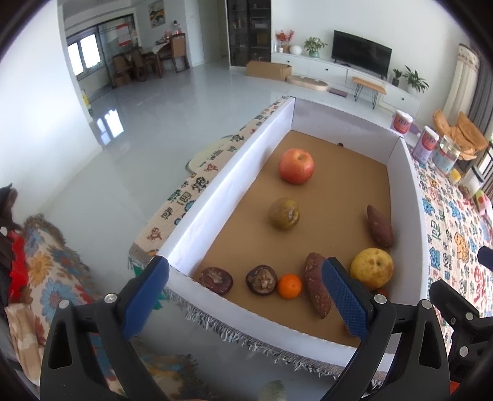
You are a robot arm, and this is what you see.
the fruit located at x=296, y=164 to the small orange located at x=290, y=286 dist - 20 cm
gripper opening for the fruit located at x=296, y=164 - 6 cm
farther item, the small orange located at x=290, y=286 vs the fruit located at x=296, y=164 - The fruit
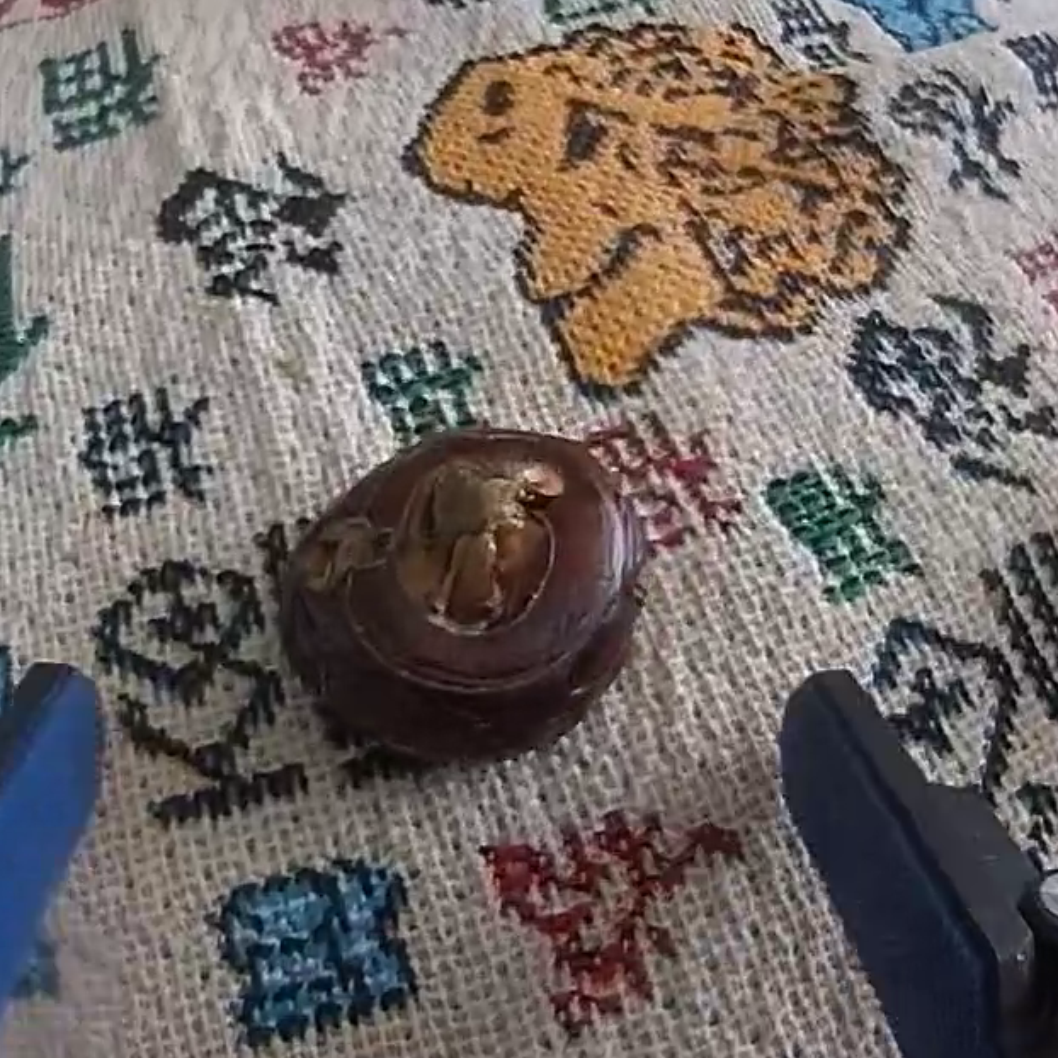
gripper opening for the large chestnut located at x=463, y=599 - 4 cm
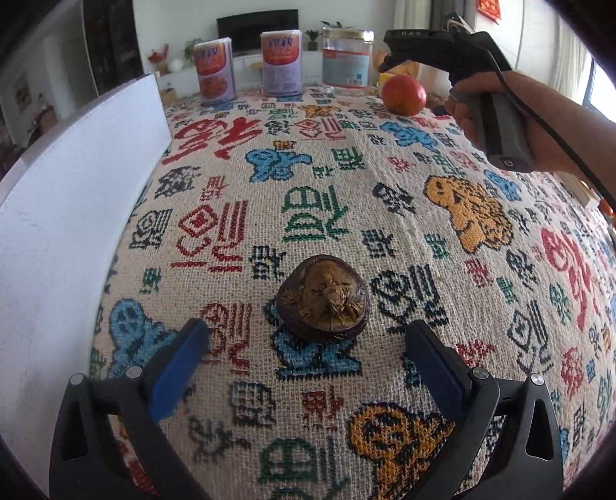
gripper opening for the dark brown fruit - 4 cm
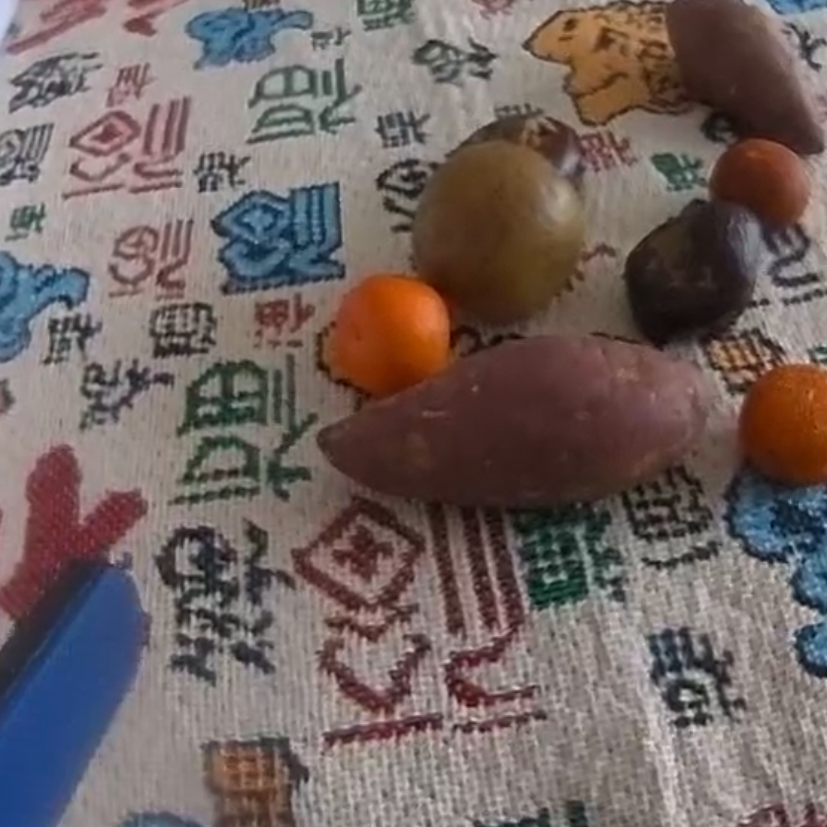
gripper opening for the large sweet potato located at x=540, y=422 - 4 cm
